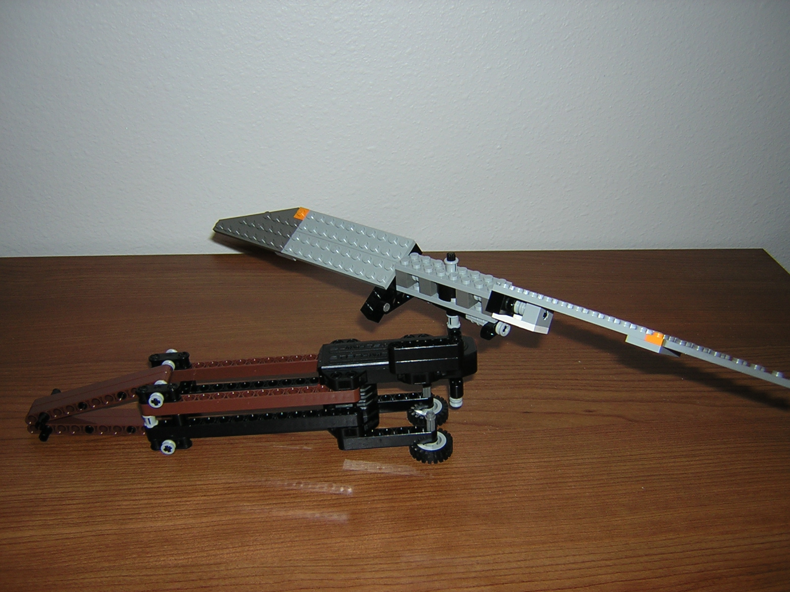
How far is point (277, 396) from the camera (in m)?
0.423
